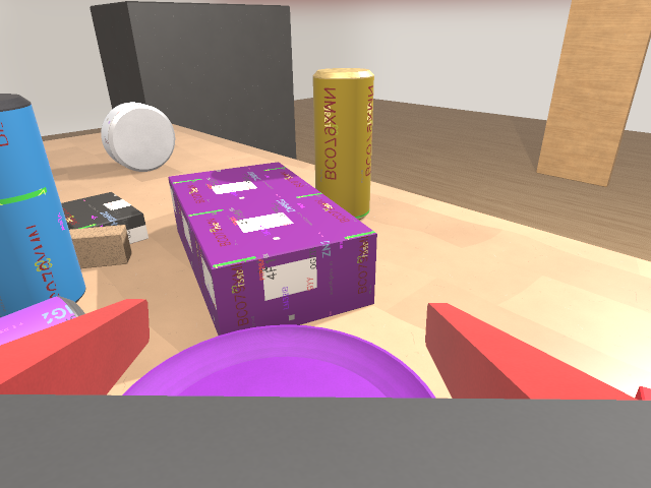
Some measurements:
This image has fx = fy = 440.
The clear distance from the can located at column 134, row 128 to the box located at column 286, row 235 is 0.208 m.
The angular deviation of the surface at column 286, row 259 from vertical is 0 degrees.
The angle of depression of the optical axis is 26 degrees.
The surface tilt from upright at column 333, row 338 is 48 degrees.
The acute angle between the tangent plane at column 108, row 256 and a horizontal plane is 90 degrees.
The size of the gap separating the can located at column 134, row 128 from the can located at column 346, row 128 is 0.257 m.
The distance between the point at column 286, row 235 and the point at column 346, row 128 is 0.147 m.
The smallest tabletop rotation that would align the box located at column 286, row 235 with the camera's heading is 24 degrees.
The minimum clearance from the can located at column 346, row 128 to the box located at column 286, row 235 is 0.027 m.
